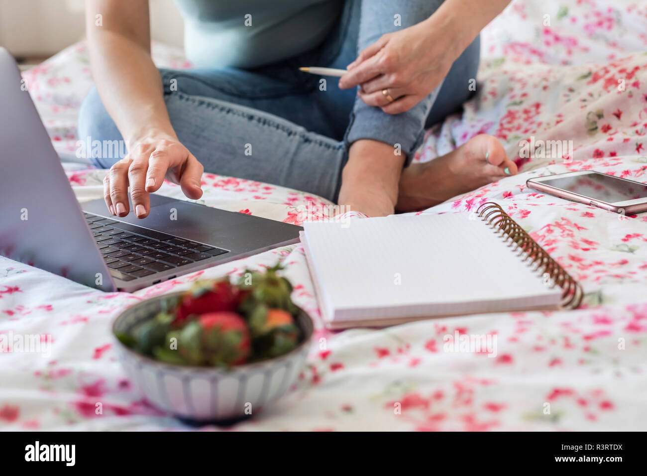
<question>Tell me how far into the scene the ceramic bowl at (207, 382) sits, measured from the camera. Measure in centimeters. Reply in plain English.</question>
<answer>The ceramic bowl at (207, 382) has a depth from the camera of 49.1 centimeters.</answer>
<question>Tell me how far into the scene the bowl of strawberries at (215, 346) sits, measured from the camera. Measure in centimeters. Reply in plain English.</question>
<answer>The bowl of strawberries at (215, 346) has a depth from the camera of 48.5 centimeters.</answer>
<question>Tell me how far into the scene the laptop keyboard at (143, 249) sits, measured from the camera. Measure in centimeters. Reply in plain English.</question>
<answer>The laptop keyboard at (143, 249) has a depth from the camera of 75.7 centimeters.</answer>
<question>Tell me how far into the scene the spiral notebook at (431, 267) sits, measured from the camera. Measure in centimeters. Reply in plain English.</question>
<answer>The spiral notebook at (431, 267) has a depth from the camera of 65.1 centimeters.</answer>
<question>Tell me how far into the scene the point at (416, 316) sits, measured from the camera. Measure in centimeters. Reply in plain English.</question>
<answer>The point at (416, 316) has a depth from the camera of 61.2 centimeters.</answer>
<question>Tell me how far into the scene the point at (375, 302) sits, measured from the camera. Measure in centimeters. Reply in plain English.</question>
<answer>The point at (375, 302) has a depth from the camera of 60.2 centimeters.</answer>
